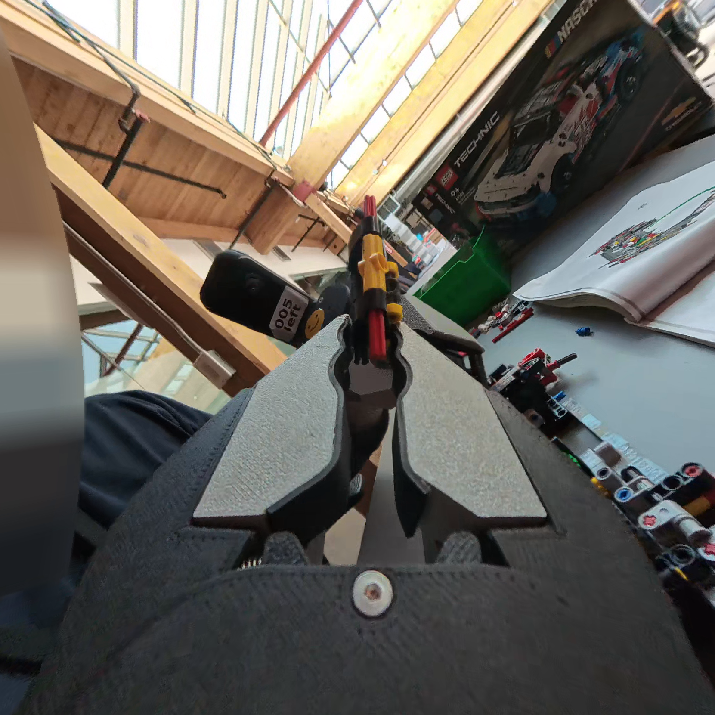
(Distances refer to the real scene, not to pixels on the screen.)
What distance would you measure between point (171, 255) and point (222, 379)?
20.15 inches

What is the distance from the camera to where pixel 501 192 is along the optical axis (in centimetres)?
71.9

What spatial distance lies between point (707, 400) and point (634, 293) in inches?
4.24

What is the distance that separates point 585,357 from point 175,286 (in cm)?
115.7

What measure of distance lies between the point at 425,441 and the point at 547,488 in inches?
1.02

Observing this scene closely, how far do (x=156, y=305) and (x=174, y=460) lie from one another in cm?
125.5

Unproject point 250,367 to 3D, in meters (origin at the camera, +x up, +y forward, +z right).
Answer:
(-0.035, 1.145, -0.345)

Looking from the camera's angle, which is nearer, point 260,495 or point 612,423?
point 260,495

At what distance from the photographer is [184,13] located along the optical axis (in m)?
3.819

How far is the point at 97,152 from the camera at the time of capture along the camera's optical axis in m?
2.981

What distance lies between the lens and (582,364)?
27.8cm

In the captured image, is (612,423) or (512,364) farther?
(512,364)

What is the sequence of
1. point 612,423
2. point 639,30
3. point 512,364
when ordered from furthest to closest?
point 639,30, point 512,364, point 612,423

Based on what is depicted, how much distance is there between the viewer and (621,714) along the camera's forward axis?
0.039 metres

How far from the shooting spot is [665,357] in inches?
8.40

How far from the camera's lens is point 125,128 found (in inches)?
101.09

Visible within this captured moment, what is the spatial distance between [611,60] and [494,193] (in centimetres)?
25.3

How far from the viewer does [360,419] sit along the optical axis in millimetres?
370

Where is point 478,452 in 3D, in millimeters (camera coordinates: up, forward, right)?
(-21, 76, 27)

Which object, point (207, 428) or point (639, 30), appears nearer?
point (207, 428)

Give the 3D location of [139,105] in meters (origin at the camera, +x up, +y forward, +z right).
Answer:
(1.903, 2.692, -1.642)

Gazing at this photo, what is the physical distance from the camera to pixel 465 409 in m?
0.088

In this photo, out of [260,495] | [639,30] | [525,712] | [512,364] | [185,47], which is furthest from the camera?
[185,47]
